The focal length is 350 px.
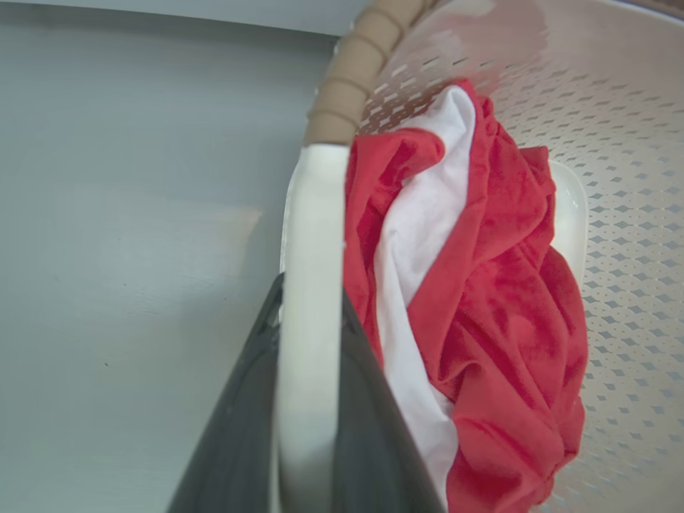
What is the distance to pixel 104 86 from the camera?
0.22 metres

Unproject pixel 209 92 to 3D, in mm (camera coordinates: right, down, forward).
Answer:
(-93, -116, 240)

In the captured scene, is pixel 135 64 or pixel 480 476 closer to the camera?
pixel 480 476

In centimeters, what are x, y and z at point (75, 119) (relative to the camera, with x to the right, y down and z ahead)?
(-17.8, -9.3, 21.4)

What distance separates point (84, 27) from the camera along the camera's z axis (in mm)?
216

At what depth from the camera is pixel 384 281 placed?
13.7cm

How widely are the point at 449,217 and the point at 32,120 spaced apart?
0.868 feet

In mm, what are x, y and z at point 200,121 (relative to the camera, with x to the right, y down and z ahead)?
(-98, -95, 236)

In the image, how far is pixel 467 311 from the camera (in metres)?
0.16

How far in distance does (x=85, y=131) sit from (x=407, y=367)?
9.76 inches

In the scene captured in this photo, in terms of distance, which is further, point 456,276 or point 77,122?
point 77,122

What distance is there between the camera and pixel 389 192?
0.482 ft

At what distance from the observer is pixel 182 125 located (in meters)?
0.23

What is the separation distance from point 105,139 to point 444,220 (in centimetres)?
22.2

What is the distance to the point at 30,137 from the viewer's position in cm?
20.5

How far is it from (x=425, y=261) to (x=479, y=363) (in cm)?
4.8

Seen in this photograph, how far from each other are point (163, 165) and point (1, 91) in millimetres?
115

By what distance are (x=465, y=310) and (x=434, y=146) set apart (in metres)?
0.07

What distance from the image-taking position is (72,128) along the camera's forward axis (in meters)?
0.21

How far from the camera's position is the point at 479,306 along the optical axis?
15.8 cm

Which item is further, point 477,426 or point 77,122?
point 77,122
